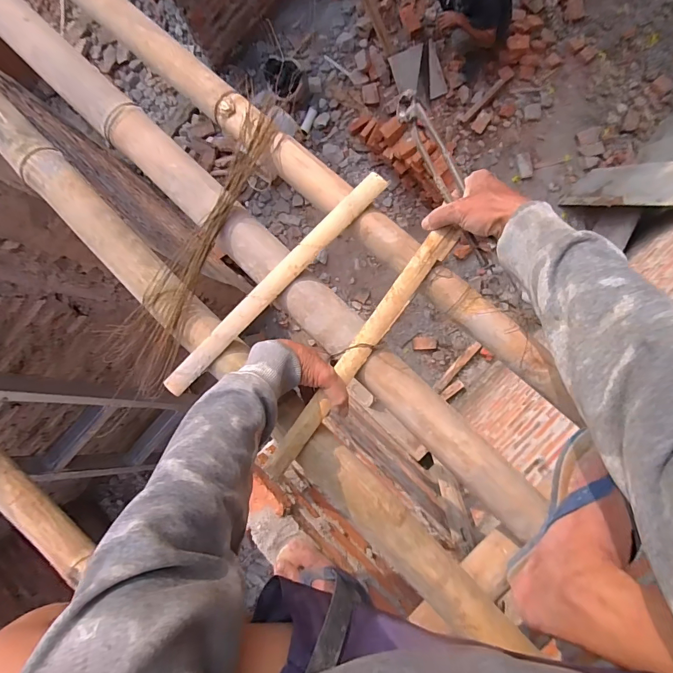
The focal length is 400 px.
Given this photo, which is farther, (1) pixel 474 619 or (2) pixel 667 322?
(1) pixel 474 619

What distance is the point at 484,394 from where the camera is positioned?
2759mm

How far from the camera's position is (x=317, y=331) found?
53.2 centimetres

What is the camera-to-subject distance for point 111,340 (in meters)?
1.677

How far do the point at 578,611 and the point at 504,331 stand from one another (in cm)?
29.8

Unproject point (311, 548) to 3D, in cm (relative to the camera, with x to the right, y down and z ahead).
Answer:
(-4.0, 34.2, 64.2)

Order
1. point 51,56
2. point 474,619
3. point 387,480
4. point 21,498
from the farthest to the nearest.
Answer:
point 387,480 → point 21,498 → point 51,56 → point 474,619

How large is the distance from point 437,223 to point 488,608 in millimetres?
501

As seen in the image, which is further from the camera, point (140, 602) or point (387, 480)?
point (387, 480)

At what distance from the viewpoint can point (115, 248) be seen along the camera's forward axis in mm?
563

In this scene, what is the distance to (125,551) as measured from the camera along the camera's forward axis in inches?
11.20

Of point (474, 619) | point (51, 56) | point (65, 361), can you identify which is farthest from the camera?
point (65, 361)

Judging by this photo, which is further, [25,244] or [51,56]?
[25,244]

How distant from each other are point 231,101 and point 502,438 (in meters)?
1.648

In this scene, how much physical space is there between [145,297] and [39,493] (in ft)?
1.486

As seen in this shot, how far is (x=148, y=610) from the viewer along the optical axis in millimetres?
253

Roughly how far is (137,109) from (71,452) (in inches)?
57.39

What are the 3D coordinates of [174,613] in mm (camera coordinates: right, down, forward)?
(-103, 176, 251)

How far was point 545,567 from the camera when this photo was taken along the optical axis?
0.444 meters

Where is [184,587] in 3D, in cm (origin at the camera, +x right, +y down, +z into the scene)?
(-10.7, 17.6, 27.8)

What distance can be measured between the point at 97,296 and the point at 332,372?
4.191 feet

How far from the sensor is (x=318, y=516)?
2.488ft

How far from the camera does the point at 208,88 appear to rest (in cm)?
56.3
